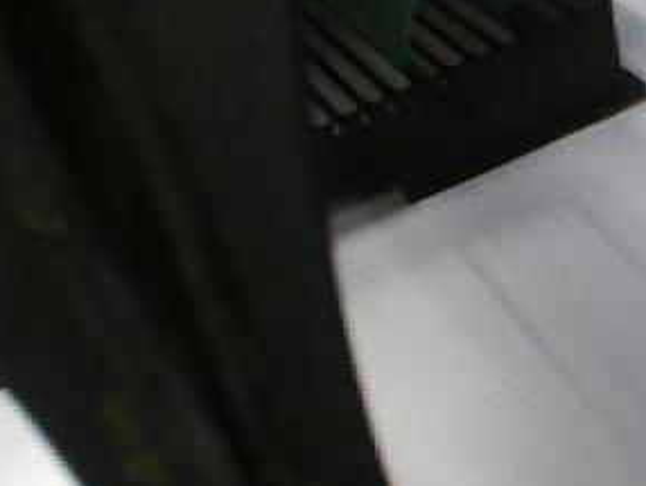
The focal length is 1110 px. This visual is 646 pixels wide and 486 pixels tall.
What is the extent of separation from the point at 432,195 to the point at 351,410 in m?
0.287

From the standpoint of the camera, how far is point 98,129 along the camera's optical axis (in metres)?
0.070

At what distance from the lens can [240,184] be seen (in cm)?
7.1

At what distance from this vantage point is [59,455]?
0.253 feet

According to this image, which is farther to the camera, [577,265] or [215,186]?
[577,265]

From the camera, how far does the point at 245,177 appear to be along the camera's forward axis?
0.071 m

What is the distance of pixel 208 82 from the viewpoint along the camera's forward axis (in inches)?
2.73

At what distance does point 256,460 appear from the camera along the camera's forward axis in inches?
3.07

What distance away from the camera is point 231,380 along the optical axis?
2.97 inches

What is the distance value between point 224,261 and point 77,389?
0.51 inches

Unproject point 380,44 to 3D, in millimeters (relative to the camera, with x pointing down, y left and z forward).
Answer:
(-63, -18, 358)

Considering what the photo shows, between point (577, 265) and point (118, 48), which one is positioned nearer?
point (118, 48)

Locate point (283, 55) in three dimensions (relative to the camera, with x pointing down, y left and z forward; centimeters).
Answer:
(-1.2, 0.2, 6.9)

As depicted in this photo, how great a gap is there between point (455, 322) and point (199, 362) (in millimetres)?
251

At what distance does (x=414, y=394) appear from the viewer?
1.000 feet

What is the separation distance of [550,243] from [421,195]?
0.045 m

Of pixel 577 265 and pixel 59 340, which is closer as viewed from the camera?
pixel 59 340

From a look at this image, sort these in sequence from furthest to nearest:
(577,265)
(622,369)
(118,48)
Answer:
(577,265) > (622,369) > (118,48)

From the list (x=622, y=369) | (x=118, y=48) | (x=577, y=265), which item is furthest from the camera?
(x=577, y=265)

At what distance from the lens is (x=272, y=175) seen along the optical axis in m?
0.071

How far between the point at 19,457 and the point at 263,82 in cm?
26.2

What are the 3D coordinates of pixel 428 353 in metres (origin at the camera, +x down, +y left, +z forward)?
(0.031, -0.030, 0.314)

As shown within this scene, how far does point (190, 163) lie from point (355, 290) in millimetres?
266
